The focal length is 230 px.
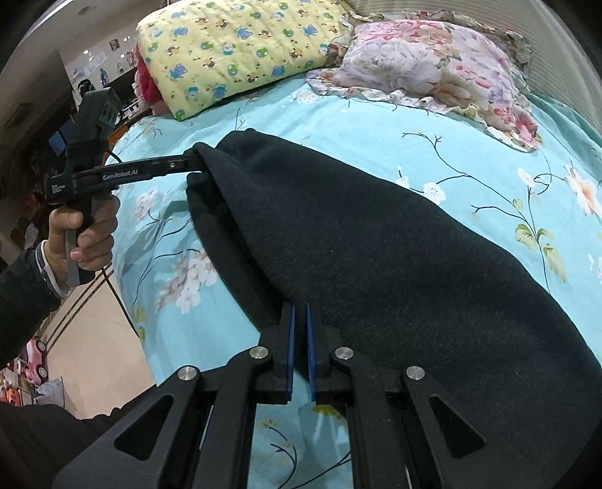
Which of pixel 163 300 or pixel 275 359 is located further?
pixel 163 300

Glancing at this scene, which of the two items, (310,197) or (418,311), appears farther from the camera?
(310,197)

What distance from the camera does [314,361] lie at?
0.07 meters

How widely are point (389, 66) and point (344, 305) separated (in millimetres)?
417

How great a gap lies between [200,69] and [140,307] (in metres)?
0.42

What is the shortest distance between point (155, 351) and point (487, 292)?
0.26 metres

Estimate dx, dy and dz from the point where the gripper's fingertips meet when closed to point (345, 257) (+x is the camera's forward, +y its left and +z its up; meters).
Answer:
(0.024, -0.029, 0.030)

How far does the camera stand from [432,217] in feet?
0.49

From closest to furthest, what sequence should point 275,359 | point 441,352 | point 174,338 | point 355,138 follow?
point 275,359 → point 441,352 → point 174,338 → point 355,138

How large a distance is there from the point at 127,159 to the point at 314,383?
49.0 cm

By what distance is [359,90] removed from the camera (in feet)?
1.11

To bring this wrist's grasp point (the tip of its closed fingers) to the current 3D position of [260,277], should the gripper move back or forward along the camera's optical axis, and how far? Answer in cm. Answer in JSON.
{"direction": "forward", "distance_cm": 3.6}

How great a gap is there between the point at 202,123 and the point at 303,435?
484 millimetres

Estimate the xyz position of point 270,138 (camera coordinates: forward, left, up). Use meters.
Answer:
(0.245, 0.034, 0.125)

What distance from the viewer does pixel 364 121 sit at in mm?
295

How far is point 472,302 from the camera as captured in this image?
0.12m

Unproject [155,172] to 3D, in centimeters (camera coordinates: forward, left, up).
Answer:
(19.2, 14.5, 7.5)

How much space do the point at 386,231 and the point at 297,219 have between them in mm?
68

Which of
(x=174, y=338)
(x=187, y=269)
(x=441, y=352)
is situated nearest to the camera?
(x=441, y=352)

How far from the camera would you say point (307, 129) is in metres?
0.31

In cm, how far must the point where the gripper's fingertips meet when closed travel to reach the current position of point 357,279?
4.2

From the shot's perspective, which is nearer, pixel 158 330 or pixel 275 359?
pixel 275 359

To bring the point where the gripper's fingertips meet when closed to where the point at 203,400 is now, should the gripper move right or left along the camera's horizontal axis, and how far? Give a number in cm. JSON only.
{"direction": "left", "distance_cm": 3.4}

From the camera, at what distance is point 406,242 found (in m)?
0.15

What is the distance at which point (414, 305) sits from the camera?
128mm

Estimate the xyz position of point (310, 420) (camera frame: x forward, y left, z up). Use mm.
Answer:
(114, -6, -107)

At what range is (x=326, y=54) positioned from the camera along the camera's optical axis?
0.38 m
